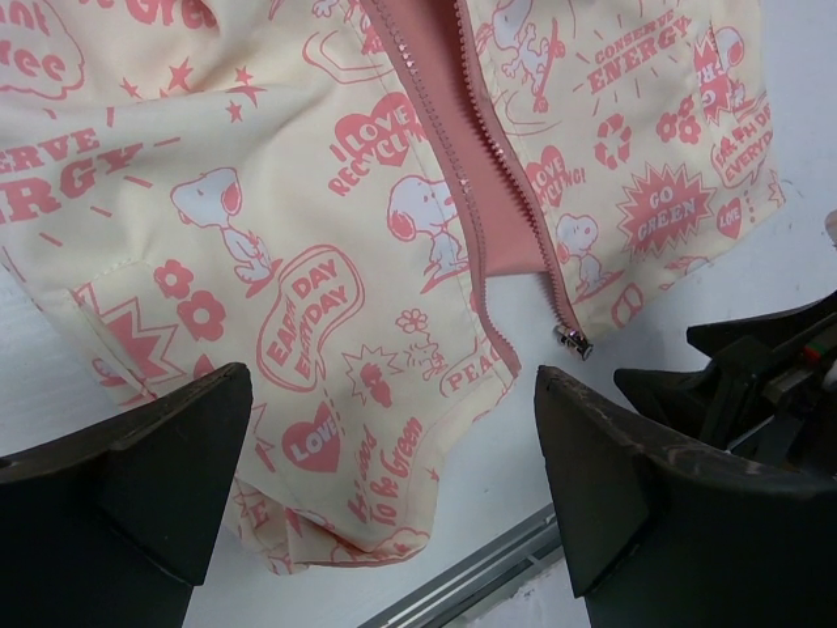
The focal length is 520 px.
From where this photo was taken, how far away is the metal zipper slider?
Around 31.6 cm.
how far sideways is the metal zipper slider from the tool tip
Right: 10.4 cm.
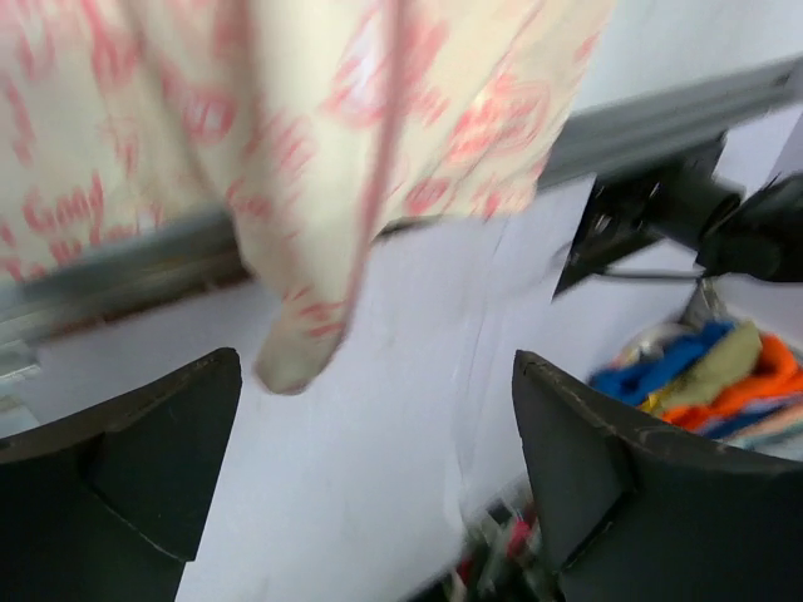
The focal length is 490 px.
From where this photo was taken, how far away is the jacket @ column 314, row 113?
Around 15.6 cm.
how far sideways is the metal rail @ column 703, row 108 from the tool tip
Right: 27.7 cm.
